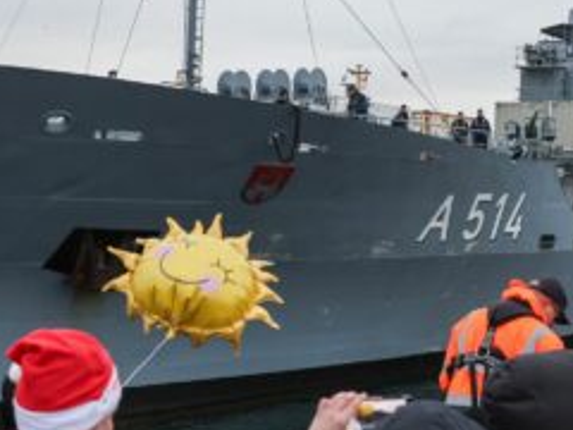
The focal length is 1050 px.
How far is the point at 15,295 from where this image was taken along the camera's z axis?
11.4 metres

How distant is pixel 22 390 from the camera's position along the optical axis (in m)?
2.43

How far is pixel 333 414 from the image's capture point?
2550mm

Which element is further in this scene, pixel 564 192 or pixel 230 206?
pixel 564 192

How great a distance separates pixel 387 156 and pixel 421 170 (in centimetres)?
75

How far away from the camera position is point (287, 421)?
42.8 feet

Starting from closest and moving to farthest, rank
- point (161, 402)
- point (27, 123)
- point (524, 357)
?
point (524, 357)
point (27, 123)
point (161, 402)

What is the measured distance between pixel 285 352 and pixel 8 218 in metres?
3.95

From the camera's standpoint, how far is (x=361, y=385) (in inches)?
569

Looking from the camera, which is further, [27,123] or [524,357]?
[27,123]

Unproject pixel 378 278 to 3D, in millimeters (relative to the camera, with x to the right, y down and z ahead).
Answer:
(1201, 820, 13683)

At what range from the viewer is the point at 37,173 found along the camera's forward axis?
10760 millimetres

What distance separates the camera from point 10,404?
278cm

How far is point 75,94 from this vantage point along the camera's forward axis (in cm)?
1054

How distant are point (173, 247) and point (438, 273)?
10430 millimetres

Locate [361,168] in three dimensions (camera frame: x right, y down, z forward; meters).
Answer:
(0.92, -0.57, 12.72)

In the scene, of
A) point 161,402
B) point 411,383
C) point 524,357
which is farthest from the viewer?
point 411,383

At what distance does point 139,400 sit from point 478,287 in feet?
18.0

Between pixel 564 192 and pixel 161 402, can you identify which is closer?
pixel 161 402

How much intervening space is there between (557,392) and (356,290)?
1113cm

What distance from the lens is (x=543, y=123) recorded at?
57.3 feet

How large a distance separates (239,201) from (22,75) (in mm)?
2907

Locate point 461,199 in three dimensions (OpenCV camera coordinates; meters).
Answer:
(2.42, -0.21, 14.38)
